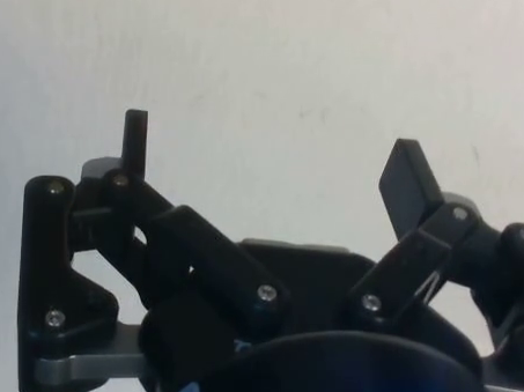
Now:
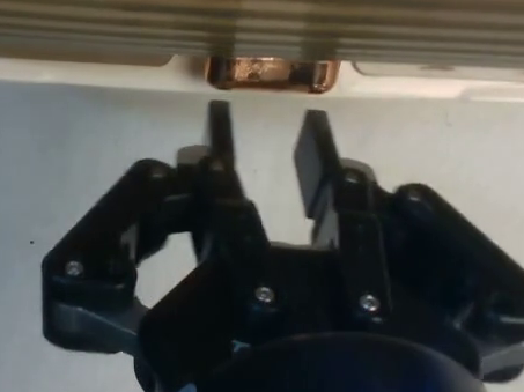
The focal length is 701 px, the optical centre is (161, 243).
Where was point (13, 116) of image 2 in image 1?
out of view
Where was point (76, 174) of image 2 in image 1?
out of view
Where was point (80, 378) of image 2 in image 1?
[83, 122]
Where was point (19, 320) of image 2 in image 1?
[27, 65]
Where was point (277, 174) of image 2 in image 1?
out of view
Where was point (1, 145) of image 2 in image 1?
out of view
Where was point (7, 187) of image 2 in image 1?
out of view
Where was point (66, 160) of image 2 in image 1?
out of view
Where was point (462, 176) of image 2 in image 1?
out of view
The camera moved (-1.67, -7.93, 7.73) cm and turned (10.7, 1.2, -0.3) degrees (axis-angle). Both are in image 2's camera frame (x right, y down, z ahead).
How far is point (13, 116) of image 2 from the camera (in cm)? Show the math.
Match in image 1: out of view, so can't triangulate
Estimated depth ≈ 38.4 cm
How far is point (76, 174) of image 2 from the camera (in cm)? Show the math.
Match in image 1: out of view, so can't triangulate
Estimated depth ≈ 39.9 cm
